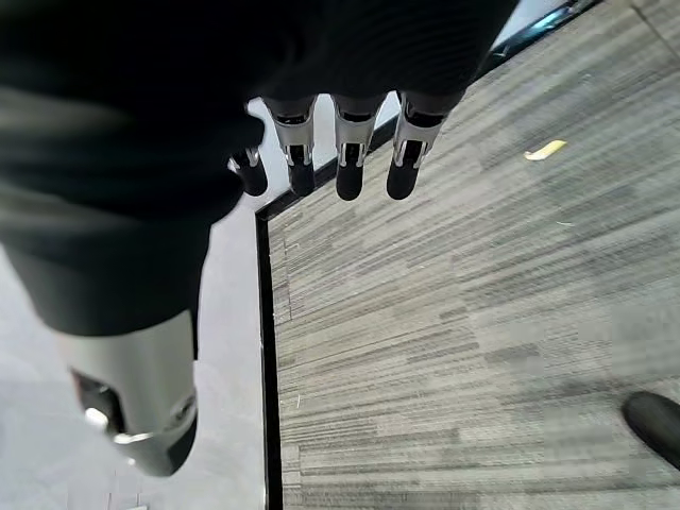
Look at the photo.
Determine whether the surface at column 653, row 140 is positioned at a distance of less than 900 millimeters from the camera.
yes
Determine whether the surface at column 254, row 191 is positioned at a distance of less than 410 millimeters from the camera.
yes
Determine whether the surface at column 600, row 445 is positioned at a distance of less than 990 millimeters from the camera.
yes
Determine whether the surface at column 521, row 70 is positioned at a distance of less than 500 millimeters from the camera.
no
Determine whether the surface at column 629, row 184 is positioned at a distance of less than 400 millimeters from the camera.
no
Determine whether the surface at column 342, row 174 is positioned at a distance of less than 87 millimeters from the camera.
no
